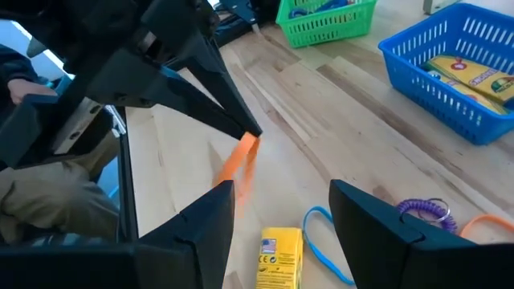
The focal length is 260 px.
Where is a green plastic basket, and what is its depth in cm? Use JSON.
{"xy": [343, 22], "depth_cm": 39.9}
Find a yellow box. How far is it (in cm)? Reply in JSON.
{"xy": [279, 271], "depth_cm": 22.1}
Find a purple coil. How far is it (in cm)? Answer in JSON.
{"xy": [418, 205], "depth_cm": 22.4}
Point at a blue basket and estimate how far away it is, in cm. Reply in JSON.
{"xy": [468, 32], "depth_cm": 29.9}
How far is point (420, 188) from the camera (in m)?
0.240
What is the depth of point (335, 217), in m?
0.098
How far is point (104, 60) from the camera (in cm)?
12.2
